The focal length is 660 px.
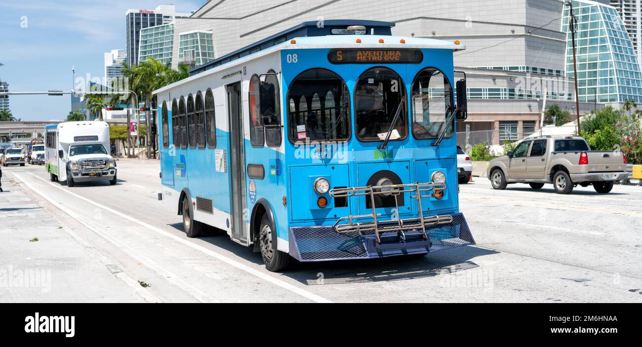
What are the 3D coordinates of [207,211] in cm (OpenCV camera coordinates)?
(-208, 70, 1210)

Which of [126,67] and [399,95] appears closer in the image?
[399,95]

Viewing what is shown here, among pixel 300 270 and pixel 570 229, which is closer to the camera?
pixel 300 270

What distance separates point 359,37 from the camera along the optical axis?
8.97 m

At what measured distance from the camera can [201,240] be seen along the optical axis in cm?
1288

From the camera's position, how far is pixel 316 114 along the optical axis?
866 cm

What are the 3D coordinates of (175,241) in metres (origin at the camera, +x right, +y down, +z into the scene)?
(-2.83, 1.31, 12.80)

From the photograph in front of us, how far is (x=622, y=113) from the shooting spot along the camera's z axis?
45656 millimetres

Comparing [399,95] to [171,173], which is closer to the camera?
[399,95]

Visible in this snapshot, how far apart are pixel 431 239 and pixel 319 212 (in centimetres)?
162

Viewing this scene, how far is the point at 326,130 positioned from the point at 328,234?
136 centimetres

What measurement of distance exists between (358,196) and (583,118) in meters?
46.8

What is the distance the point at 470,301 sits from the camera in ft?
23.6

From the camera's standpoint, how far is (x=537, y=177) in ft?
70.5

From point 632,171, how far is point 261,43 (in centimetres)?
1913

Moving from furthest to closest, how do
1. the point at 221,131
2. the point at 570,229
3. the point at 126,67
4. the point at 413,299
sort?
the point at 126,67, the point at 570,229, the point at 221,131, the point at 413,299

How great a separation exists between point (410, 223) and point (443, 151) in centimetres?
119

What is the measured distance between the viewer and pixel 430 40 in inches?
368

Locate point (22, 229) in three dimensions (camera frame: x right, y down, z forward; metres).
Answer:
(-6.56, 1.24, 14.52)

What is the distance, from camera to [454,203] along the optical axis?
929 centimetres

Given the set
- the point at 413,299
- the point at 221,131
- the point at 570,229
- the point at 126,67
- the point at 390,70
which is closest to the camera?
the point at 413,299

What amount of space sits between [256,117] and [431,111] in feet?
8.09

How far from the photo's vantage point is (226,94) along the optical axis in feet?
34.4
